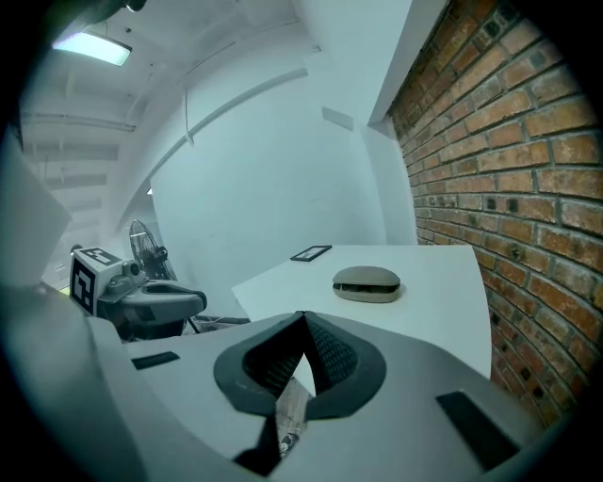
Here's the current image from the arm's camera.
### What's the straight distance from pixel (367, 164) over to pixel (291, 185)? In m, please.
My estimate is 0.520 metres.

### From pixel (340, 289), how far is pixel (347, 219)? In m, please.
About 0.672 metres apart.

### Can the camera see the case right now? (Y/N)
Y

